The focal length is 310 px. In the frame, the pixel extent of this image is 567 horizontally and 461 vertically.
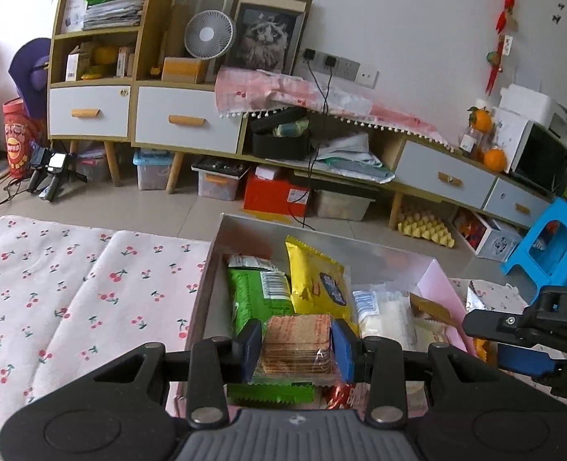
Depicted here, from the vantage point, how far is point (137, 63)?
79.0 centimetres

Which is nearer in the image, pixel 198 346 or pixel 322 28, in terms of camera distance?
pixel 198 346

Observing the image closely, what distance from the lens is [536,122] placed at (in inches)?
33.28

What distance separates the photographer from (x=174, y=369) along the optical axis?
8.7cm

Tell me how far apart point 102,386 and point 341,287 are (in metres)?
0.206

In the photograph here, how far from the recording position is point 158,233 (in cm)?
86.2

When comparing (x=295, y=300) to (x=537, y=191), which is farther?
(x=537, y=191)

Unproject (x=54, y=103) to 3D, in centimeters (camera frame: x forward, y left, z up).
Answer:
(80.0, 82.8, 47.9)

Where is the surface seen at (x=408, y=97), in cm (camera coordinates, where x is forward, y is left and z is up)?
(113.6, -52.1, 57.7)

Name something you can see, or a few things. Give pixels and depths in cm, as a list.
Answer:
- blue stool (557, 247): 105.4 cm
- cherry-print cloth (73, 288): 22.7 cm
- yellow packet (317, 284): 22.2 cm
- white packet (381, 314): 21.3 cm
- pink box (442, 282): 30.5 cm
- green packet (258, 300): 20.6 cm

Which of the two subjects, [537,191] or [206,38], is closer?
[206,38]

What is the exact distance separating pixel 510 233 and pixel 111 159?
5.591 ft

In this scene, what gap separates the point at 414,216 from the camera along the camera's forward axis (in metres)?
1.253

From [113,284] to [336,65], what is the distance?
3.725ft

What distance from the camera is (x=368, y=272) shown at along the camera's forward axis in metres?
0.332

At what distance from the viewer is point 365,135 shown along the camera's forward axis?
1022 millimetres

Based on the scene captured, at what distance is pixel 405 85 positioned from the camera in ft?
3.645

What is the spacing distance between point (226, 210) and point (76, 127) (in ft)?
2.149
